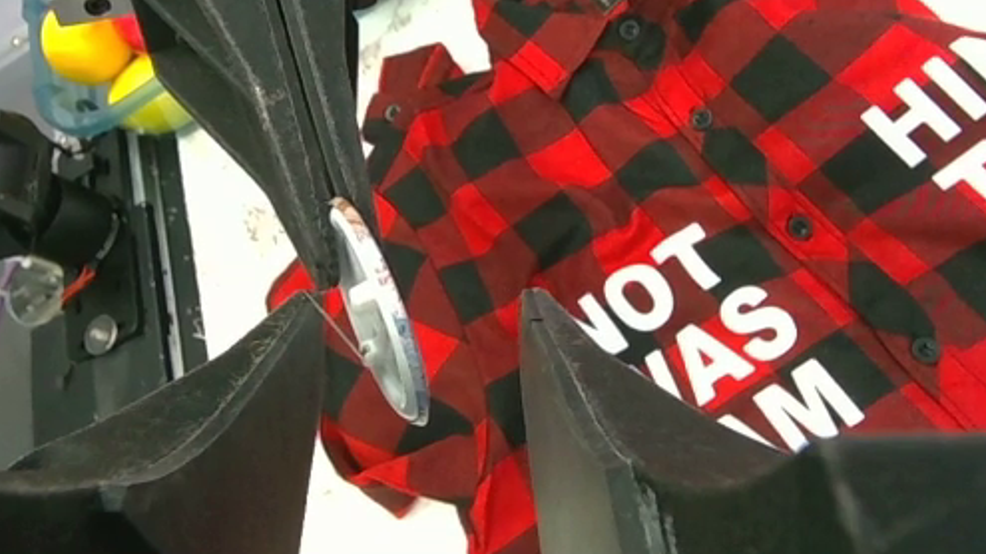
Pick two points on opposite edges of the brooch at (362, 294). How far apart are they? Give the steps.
Real size ≈ 4.0 cm
Endpoints: (332, 207), (406, 420)
Apparent size = √((406 − 332)² + (420 − 207)²) = 225 px
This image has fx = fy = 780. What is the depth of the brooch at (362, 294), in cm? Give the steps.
Depth = focal length × real size ÷ apparent size = 780 × 4.0 ÷ 225 = 13.9 cm
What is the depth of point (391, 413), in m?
0.443
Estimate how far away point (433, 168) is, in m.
0.473
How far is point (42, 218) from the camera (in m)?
0.538
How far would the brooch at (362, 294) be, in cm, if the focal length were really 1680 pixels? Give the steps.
Depth = focal length × real size ÷ apparent size = 1680 × 4.0 ÷ 225 = 29.9 cm
